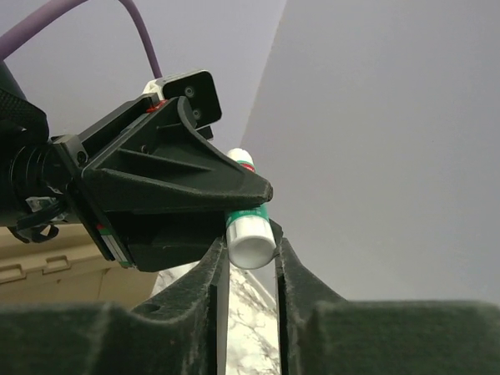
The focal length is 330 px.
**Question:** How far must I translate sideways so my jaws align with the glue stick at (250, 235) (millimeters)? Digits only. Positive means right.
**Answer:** -2

